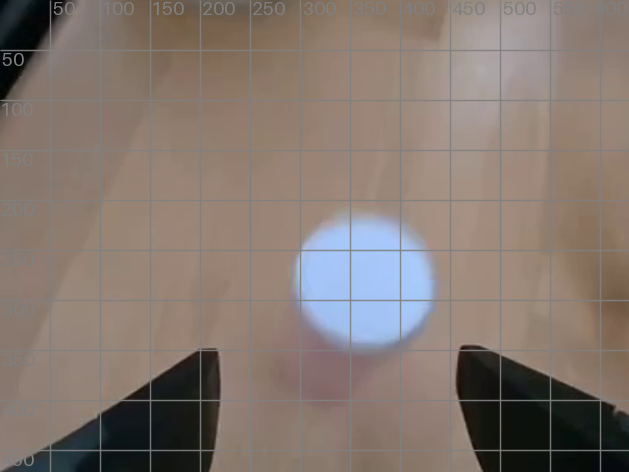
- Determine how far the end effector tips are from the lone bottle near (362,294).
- 1.1in
